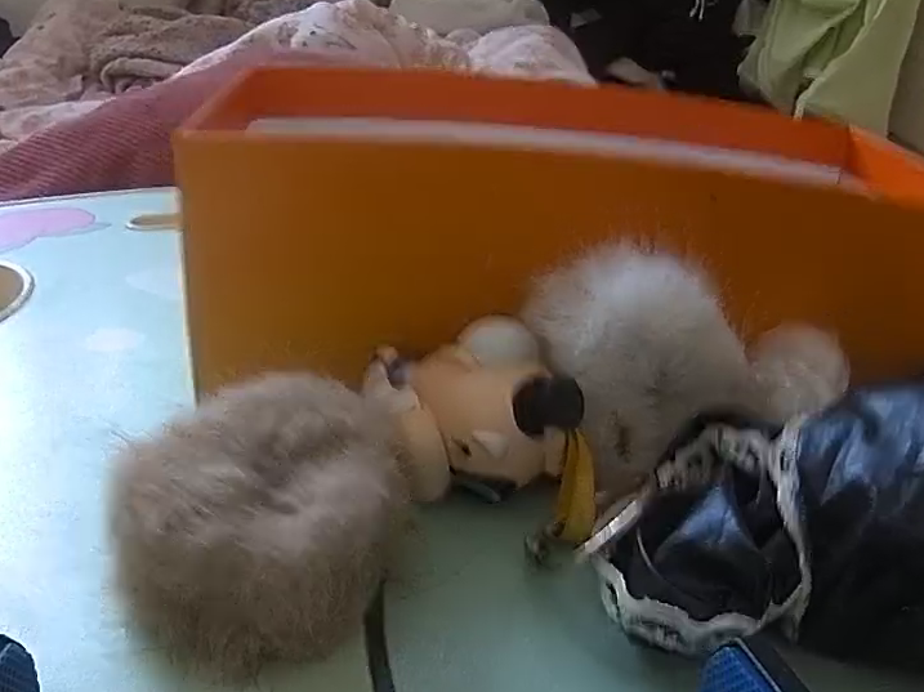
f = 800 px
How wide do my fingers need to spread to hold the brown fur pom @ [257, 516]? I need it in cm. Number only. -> 5
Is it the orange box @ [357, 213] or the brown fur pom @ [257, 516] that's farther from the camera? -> orange box
